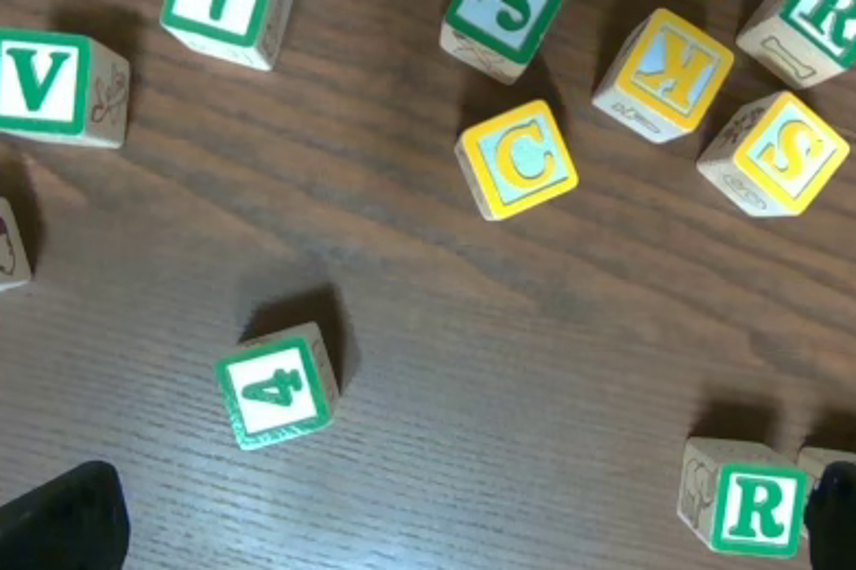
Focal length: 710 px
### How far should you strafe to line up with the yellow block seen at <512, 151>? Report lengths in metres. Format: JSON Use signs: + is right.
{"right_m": 0.016}

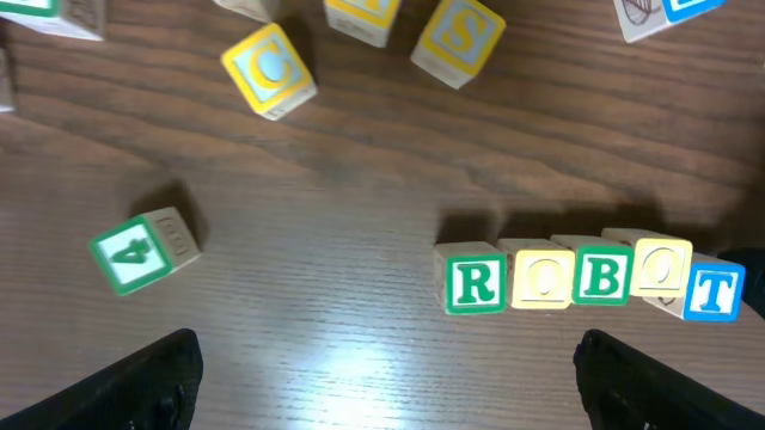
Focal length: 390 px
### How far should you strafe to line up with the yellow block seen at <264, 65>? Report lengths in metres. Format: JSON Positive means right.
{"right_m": -0.052}

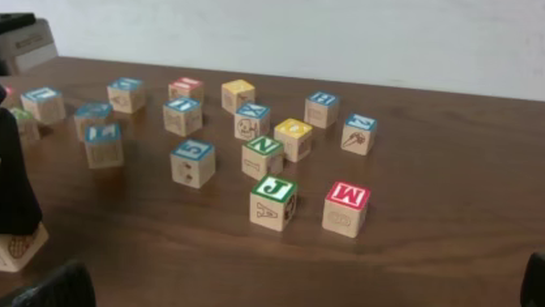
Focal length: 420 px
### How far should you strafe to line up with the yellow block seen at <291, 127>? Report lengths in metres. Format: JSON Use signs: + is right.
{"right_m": -0.011}

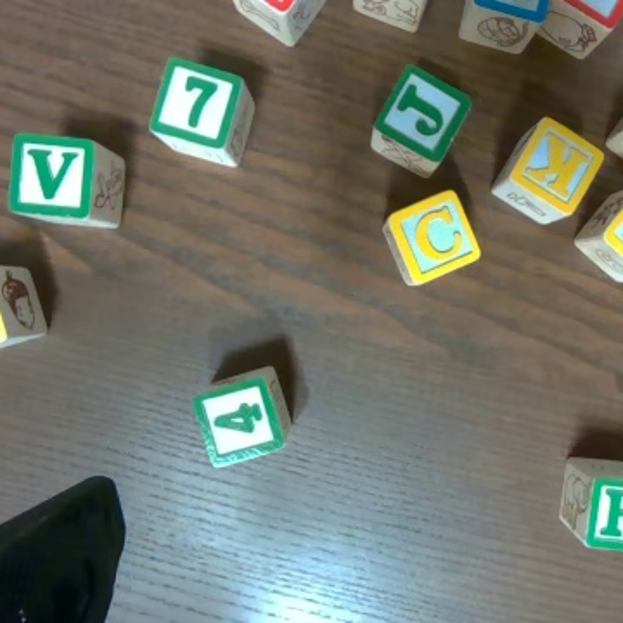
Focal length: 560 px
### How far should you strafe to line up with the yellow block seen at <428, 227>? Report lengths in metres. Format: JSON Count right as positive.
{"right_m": 0.017}

